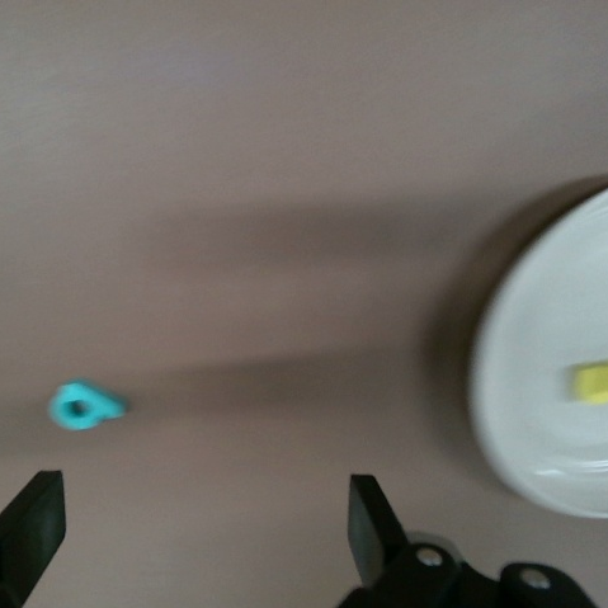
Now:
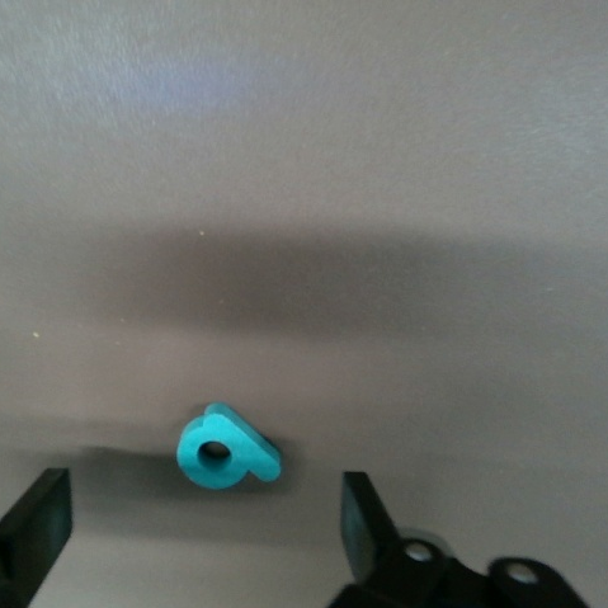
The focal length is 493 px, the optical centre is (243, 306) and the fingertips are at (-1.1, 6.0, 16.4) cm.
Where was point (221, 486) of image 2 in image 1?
[87, 426]
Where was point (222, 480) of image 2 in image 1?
[88, 422]
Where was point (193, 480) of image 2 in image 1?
[69, 426]
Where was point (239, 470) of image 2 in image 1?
[98, 415]
